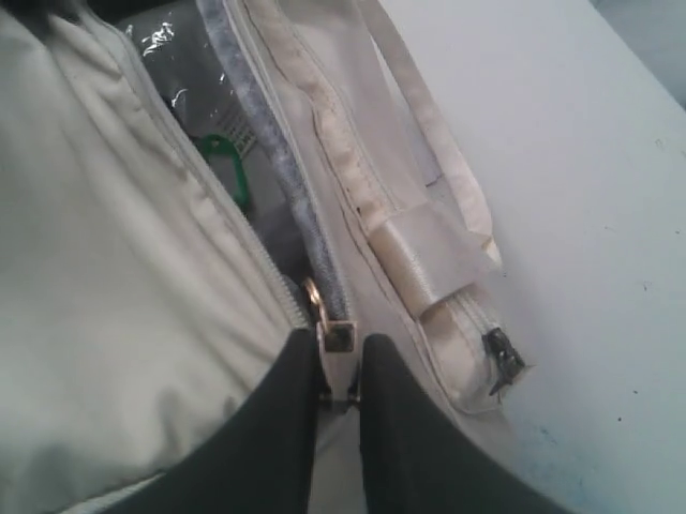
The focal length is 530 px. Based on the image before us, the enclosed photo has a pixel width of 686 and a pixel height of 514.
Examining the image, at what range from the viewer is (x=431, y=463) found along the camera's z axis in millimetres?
71

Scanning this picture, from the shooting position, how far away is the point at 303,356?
10.3 cm

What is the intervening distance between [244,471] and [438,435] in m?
0.03

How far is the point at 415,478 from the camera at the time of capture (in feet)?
0.22

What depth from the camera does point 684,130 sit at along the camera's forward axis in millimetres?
362

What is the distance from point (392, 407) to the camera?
8.6 centimetres

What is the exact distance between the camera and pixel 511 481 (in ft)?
0.22

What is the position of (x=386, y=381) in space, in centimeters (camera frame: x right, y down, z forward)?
(0.8, 2.6, 9.4)

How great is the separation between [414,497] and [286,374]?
0.04 m

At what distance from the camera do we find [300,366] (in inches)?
3.86

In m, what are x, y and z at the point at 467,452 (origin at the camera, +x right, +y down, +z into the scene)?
(0.018, 0.031, 0.074)

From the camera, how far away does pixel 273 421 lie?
0.262ft

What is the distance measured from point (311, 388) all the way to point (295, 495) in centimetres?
2.9

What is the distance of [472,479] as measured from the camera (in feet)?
0.22

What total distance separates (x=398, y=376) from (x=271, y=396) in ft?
0.08

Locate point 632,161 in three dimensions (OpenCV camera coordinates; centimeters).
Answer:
(19.1, -4.8, 35.0)
